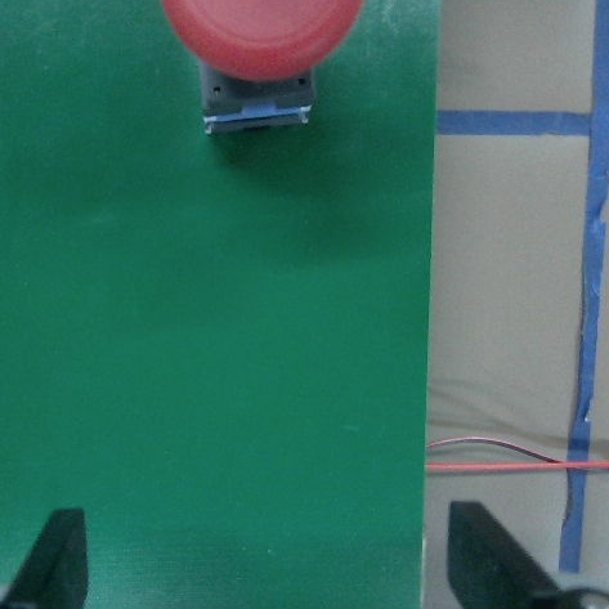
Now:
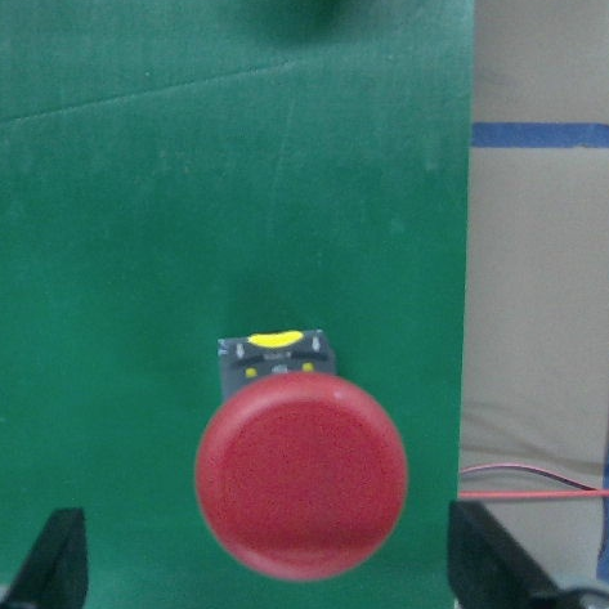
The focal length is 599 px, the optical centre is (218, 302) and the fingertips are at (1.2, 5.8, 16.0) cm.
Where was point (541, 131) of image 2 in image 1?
[510, 120]
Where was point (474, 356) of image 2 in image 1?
[443, 335]
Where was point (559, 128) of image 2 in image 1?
[528, 116]
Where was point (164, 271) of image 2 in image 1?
[150, 250]
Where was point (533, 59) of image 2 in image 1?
[503, 50]
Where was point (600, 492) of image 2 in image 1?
[565, 464]
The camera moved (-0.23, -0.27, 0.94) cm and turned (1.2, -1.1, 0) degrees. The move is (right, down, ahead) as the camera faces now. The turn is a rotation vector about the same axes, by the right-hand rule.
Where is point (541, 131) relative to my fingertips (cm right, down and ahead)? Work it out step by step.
Match in image 1: (510, 120)
Lens distortion: small
Without the rotation = (510, 120) rotated by (-1.2, 1.1, 0) degrees = (523, 132)
Shift in x = 523 - 541 = -18 px
Pixels from centre = 523 - 218 = 305 px
Depth = (focal length × move right - pixels from centre × move ahead) / shift = (599 × (-0.23) - 305 × 0.94) / (-18) = (-137.77 - 286.7) / (-18) = -424.47 / (-18) = 23.6 cm
Right of the camera = (x - centre x) × depth / focal length = (541 - 218) × 23.6 / 599 = 12.7 cm
Down from the camera = (y - centre y) × depth / focal length = (131 - 302) × 23.6 / 599 = -6.7 cm
From the fingertips = (right, down, depth) - fingertips = (12.7, -6.7, 23.6) - (1.2, 5.8, 16.0) = (11.5, -12.5, 7.6) cm
Would closing now pinch that exact spot? no
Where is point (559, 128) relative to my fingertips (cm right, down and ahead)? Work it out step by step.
Match in image 1: (528, 116)
Lens distortion: small
Without the rotation = (528, 116) rotated by (-1.2, 1.1, 0) degrees = (541, 128)
Shift in x = 541 - 559 = -18 px
Pixels from centre = 541 - 218 = 323 px
Depth = (focal length × move right - pixels from centre × move ahead) / shift = (599 × (-0.23) - 323 × 0.94) / (-18) = (-137.77 - 303.62) / (-18) = -441.39 / (-18) = 24.5 cm
Right of the camera = (x - centre x) × depth / focal length = (559 - 218) × 24.5 / 599 = 13.9 cm
Down from the camera = (y - centre y) × depth / focal length = (128 - 302) × 24.5 / 599 = -7.1 cm
From the fingertips = (right, down, depth) - fingertips = (13.9, -7.1, 24.5) - (1.2, 5.8, 16.0) = (12.7, -12.9, 8.5) cm
Would closing now pinch that exact spot? no
